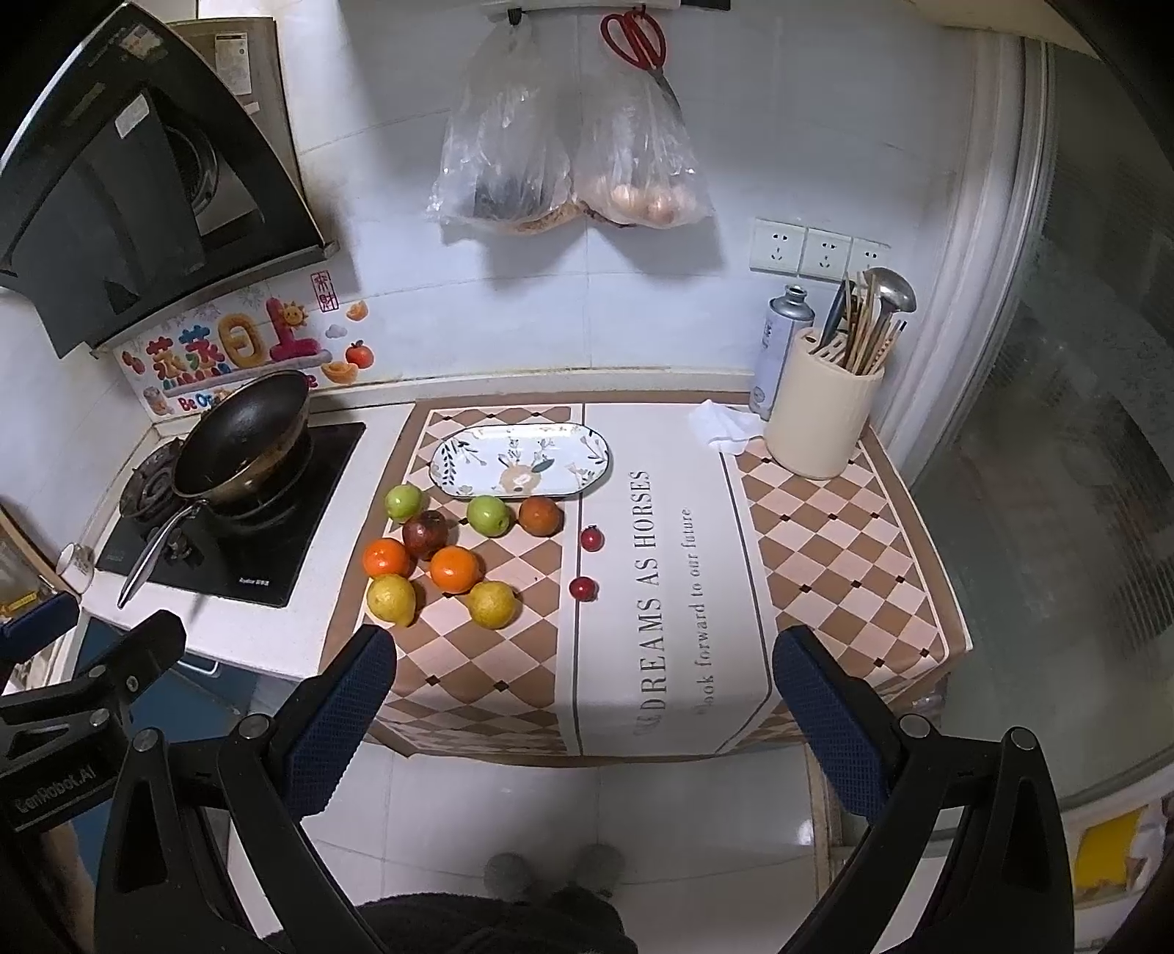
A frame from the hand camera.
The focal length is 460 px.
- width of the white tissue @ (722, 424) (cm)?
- That'd be about 11.9 cm.
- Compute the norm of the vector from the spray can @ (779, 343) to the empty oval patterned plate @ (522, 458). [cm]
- I get 45.0 cm.
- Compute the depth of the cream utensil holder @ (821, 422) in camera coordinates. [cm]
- That's 58.6 cm.
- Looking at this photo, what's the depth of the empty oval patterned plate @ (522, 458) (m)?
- 0.701 m, roughly.
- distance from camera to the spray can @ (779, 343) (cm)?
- It's 64.7 cm away.
